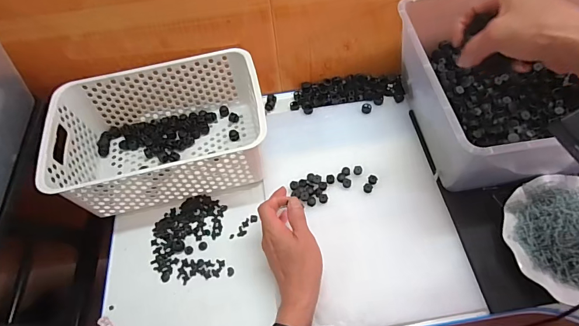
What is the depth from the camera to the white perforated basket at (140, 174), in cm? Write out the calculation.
Opposite edges: (34, 171), (266, 122)
Real size parallel to the image plane ≈ 37.2 cm
Apparent size = √((266 − 34)² + (171 − 122)²) = 237 px
Focal length ≈ 360 px
Depth = focal length × real size / apparent size = 360 × 37.2 / 237 = 56.5 cm
